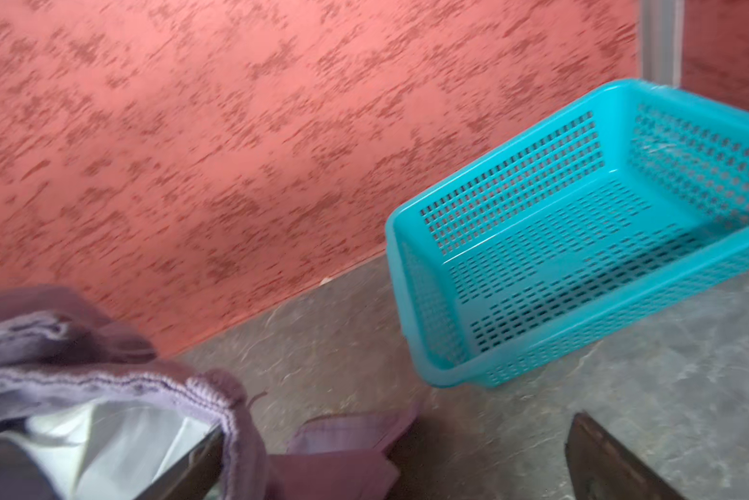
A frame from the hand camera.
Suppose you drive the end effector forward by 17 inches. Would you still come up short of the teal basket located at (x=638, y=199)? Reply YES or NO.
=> NO
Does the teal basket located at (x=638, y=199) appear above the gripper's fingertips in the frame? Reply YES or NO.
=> YES
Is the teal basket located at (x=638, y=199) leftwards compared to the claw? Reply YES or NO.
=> NO
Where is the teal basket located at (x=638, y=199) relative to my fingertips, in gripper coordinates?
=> right by 11.6 inches, then down by 1.5 inches, then forward by 13.2 inches
